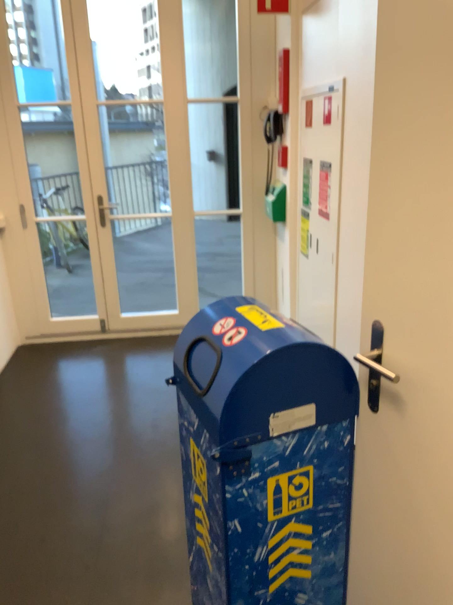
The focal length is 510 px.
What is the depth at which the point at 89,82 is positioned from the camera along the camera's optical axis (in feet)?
11.4

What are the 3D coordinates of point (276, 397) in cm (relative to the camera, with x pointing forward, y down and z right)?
(117, 23, 12)

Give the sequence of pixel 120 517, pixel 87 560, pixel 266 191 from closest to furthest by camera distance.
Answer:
pixel 87 560 < pixel 120 517 < pixel 266 191

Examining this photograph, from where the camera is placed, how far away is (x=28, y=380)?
134 inches

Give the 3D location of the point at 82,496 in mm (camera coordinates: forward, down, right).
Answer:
(2275, 901, -643)

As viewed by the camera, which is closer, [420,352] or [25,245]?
[420,352]

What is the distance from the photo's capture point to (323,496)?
4.30ft

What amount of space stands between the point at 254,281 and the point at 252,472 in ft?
9.31

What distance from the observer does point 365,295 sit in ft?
3.79

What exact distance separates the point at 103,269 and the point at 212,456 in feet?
9.29

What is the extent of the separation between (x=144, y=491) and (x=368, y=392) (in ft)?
4.76

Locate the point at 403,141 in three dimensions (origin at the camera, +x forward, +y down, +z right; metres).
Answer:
(0.98, -0.30, 0.35)

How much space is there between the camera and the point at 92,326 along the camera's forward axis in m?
4.03

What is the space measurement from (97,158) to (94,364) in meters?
1.47

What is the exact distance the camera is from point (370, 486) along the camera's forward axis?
1261mm

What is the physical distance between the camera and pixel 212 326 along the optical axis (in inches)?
52.8

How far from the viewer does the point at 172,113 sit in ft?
11.6

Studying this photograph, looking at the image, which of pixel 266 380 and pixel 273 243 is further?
pixel 273 243

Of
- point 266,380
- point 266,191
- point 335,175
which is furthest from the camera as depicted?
point 266,191

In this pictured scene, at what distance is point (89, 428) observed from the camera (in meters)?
2.81

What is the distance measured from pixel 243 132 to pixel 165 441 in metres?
2.15

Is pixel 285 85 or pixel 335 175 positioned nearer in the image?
pixel 335 175

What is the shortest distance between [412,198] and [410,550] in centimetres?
78
